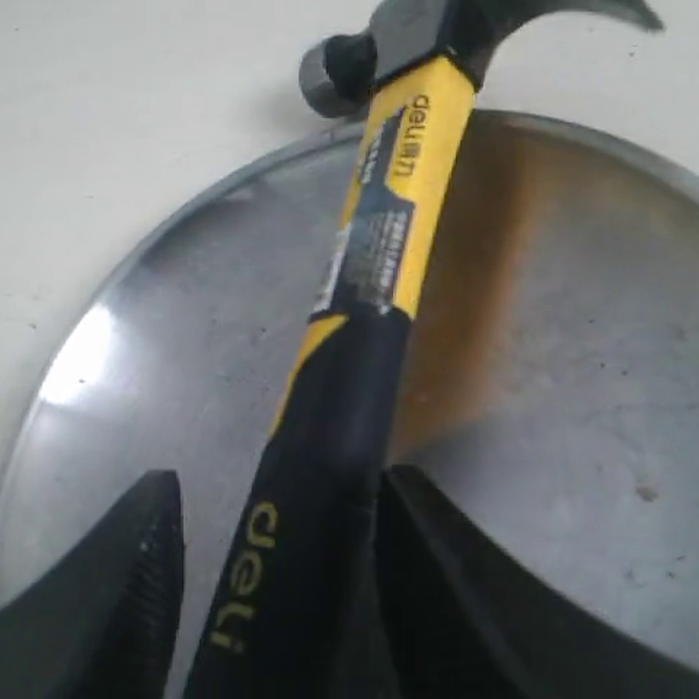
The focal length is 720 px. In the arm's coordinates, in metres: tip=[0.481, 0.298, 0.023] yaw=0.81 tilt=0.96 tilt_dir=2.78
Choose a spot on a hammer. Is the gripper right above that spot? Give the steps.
Hammer: at (299, 559)
Spot straight below the gripper: (282, 522)
Gap right in the picture ~ 0.005 m
Gap up in the picture ~ -0.007 m
Picture right, in the arm's axes = (cos(yaw), sin(yaw)) = (cos(0.81), sin(0.81)) = (0.689, 0.724)
Picture up, in the arm's axes = (-sin(yaw), cos(yaw)) = (-0.724, 0.689)
Move = gap right * picture right + gap up * picture up = 0.005 * (0.689, 0.724) + (-0.007) * (-0.724, 0.689) = (0.009, -0.001) m
Goal = tip + move = (0.481, 0.298) + (0.009, -0.001) = (0.490, 0.297) m
Length of the move = sqrt(0.009**2 + (-0.001)**2) = 0.009 m
Lined up (within 0.02 m)? 0.009 < 0.02, so yes
